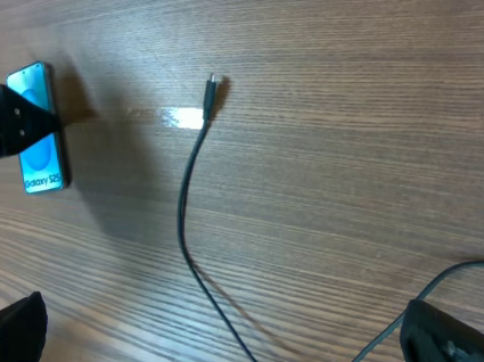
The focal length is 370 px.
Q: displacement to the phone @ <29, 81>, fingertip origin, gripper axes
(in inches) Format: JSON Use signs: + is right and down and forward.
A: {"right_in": -8.8, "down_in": -0.1, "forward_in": 13.9}
